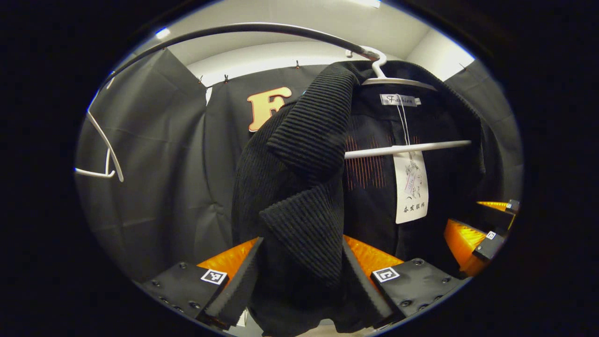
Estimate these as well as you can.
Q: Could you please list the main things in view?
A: Dark garment, hangers, hanging tag, gripper fingers, dark curtain, letter F
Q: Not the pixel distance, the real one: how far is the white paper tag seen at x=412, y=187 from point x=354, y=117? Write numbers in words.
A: Ten centimetres.
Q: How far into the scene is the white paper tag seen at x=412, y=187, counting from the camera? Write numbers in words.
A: Thirteen centimetres.
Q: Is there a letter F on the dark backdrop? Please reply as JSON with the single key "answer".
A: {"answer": "yes"}
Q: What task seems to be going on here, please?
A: Handling a garment on a hanger
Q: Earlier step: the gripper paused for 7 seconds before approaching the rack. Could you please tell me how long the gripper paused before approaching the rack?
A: The gripper paused for 7 seconds.
